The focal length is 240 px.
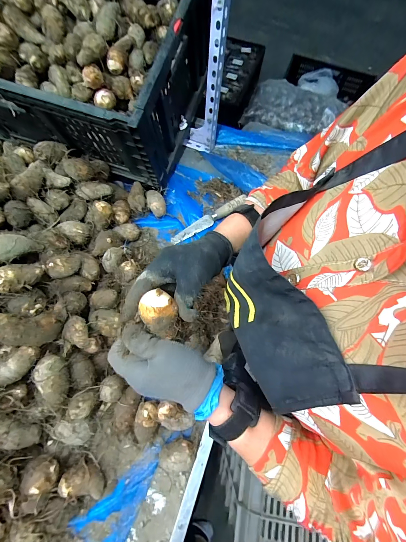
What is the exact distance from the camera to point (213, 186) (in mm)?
593

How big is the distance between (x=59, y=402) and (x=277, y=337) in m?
0.324

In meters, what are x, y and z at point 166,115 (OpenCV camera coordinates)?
(-0.076, -0.320, 0.503)

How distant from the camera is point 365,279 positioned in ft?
0.595

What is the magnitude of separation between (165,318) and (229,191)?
423mm

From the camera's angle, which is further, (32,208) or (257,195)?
(32,208)

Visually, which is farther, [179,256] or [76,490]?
[76,490]

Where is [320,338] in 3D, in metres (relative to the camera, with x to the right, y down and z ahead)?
(0.094, 0.054, 0.196)

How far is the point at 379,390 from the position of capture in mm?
152

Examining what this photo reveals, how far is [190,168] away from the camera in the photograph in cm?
62.0

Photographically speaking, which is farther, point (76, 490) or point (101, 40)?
point (101, 40)

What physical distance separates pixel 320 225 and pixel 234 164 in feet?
1.419

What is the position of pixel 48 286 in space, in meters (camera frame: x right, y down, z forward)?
(-0.257, 0.025, 0.406)

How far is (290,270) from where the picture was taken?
0.797 feet

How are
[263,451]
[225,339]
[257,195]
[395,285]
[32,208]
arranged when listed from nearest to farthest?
[395,285] < [263,451] < [257,195] < [225,339] < [32,208]

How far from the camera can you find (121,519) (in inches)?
15.28

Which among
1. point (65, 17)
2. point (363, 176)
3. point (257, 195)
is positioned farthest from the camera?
point (65, 17)

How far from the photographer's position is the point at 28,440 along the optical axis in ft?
1.182

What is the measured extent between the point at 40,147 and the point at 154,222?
264 mm

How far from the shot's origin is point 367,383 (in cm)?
16.0

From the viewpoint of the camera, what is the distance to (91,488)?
38.0 centimetres

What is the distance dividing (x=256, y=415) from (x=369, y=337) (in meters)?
0.156

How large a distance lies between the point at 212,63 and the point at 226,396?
60.3 cm
